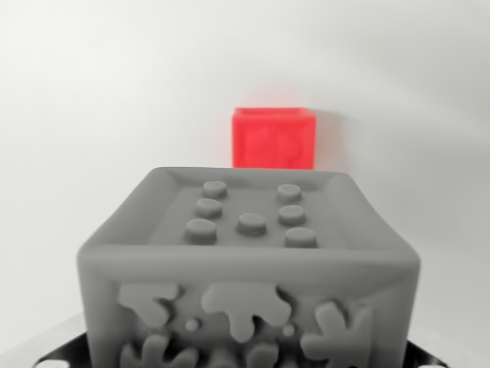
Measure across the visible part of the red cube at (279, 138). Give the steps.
Actual span ~ 5.3 cm
Edge pixels: (233, 138), (314, 138)
Span in pixels = 314 - 233 = 81 px
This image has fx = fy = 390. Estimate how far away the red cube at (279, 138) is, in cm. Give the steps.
Depth = focal length * actual span / span in pixels = 390 * 5.3 / 81 = 25.5 cm
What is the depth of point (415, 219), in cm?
32.2
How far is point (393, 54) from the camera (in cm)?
28.6
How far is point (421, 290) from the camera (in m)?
0.34
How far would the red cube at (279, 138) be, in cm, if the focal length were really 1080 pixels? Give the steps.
Depth = focal length * actual span / span in pixels = 1080 * 5.3 / 81 = 70.7 cm
